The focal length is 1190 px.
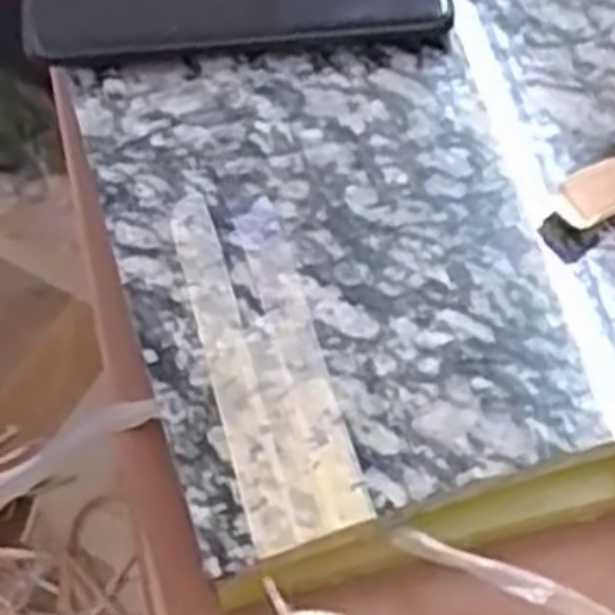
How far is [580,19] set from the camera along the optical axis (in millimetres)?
464

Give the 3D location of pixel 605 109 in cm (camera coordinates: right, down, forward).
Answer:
(11.4, -7.6, 44.5)

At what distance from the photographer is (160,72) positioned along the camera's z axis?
17.72 inches

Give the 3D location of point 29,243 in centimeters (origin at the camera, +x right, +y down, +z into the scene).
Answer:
(-28.1, -6.6, 123.4)

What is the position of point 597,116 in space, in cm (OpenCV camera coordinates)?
(11.0, -7.3, 44.4)

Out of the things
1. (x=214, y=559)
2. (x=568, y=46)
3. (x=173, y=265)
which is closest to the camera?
(x=214, y=559)

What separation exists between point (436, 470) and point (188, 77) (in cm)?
17.9

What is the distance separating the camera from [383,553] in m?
0.387

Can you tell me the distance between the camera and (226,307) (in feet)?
1.343

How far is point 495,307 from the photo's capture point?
0.407 metres

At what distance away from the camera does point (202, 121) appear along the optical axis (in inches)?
17.49

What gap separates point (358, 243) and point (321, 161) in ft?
0.122

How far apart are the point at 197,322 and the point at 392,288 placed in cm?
6.8

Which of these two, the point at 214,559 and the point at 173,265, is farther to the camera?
the point at 173,265

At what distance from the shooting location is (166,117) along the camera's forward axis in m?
0.444

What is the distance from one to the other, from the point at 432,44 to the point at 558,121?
0.056m

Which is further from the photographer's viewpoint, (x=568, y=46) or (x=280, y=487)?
(x=568, y=46)

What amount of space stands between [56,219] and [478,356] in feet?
3.111

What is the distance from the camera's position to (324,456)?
38.3 cm

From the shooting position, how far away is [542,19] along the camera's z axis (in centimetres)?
46.5

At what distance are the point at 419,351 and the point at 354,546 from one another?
2.68 inches

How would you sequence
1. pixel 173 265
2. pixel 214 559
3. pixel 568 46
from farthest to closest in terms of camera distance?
pixel 568 46 → pixel 173 265 → pixel 214 559
